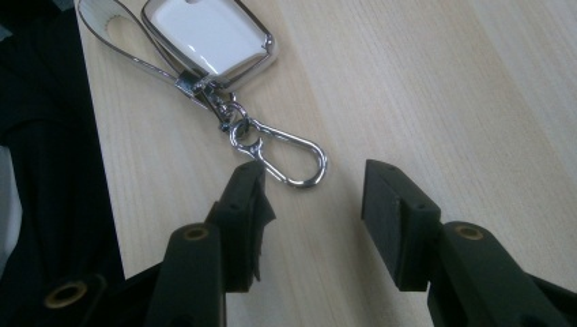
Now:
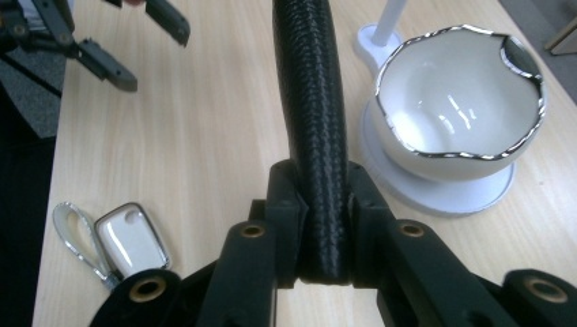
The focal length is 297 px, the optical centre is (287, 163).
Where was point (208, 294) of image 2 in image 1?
on the gripper
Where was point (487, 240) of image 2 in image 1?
out of view
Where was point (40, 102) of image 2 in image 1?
hidden
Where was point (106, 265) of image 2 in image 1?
[177, 68]
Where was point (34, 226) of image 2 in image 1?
[87, 85]
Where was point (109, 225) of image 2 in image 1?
[164, 10]
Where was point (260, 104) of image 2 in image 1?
out of view
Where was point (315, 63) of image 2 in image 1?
moved
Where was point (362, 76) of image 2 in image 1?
out of view
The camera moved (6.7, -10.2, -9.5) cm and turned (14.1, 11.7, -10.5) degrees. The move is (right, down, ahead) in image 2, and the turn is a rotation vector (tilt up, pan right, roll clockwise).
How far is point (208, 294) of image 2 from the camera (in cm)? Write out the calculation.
Same point in image 1: it moves with the camera, so can't triangulate
Estimated depth ≈ 5.1 cm
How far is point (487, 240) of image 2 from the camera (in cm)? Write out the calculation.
Same point in image 1: out of view, so can't triangulate
Estimated depth ≈ 28.1 cm
